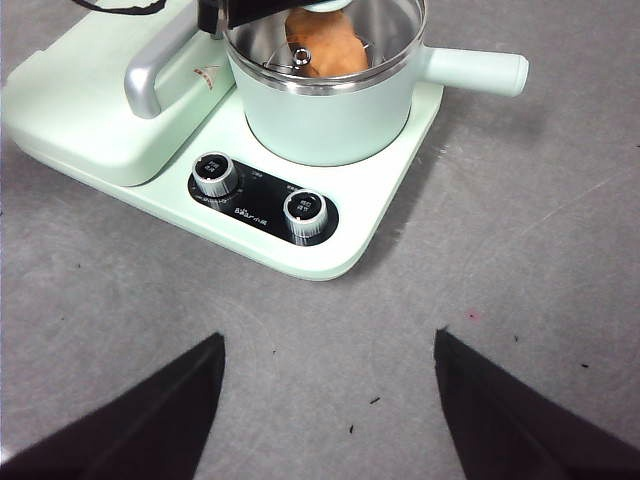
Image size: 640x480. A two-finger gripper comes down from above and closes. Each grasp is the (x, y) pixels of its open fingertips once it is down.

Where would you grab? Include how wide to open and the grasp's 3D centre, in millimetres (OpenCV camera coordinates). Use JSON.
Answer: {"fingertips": [[272, 221], [340, 212]], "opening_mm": 55, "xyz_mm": [-17, -17, 355]}

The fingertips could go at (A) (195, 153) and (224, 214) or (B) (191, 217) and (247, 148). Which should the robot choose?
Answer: A

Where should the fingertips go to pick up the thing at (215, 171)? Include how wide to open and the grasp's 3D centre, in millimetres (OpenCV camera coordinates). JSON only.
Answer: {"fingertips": [[190, 165], [244, 194]], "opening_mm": 58, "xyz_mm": [-93, -49, 375]}

